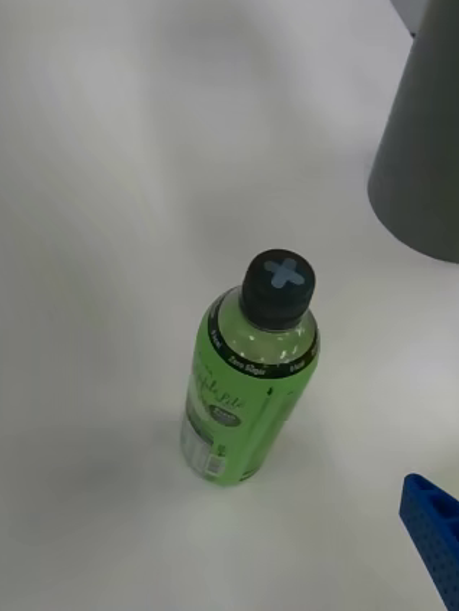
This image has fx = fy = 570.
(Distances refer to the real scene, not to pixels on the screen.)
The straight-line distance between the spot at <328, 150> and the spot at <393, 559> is 0.409 m.
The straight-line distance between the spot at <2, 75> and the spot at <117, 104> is 0.131 m.
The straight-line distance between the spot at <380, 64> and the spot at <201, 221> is 0.354 m.
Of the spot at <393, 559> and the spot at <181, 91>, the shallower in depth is the spot at <393, 559>.
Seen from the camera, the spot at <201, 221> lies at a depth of 0.536 m.
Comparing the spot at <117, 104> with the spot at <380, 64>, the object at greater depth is the spot at <380, 64>.
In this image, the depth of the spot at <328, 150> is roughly 0.616 m.
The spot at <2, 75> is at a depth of 0.611 m.
